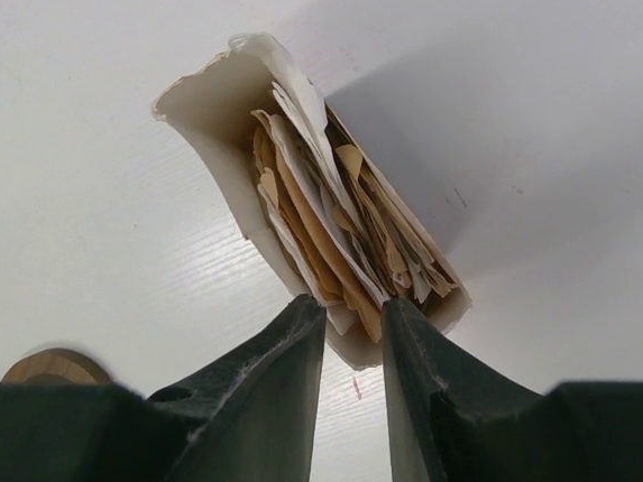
camera depth of the surface at (499, 131): 29 centimeters
farther target (the surface at (5, 149), the surface at (493, 42)): The surface at (5, 149)
viewer distance to the surface at (414, 333): 11 centimeters
range the surface at (493, 42) to the surface at (414, 333): 24 centimeters
the surface at (180, 151) depth value: 34 centimeters
